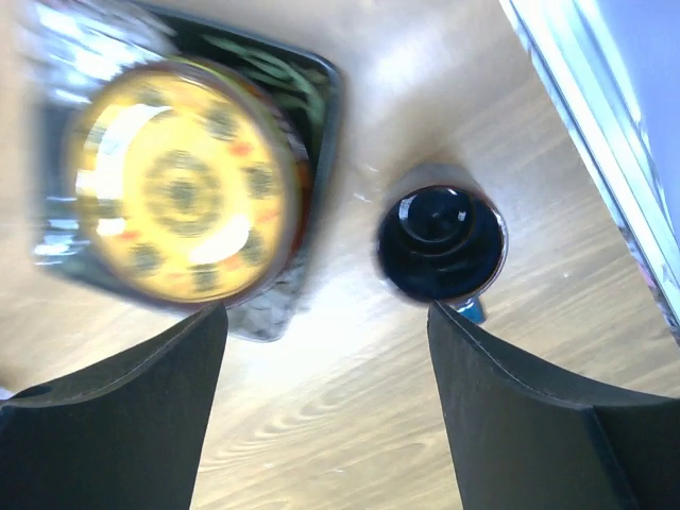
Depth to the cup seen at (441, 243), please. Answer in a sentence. The cup seen at (441, 243) sits 0.262 metres from the camera.
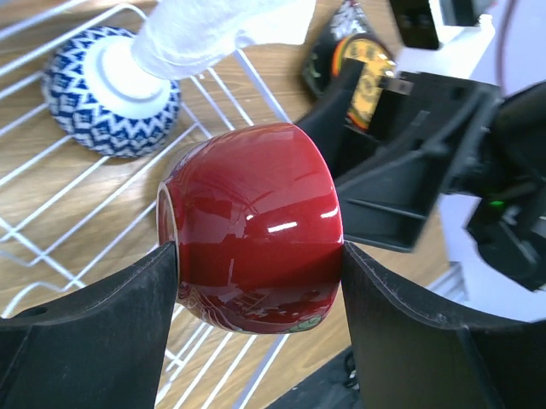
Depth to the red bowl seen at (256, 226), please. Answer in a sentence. The red bowl seen at (256, 226) sits 0.132 metres from the camera.
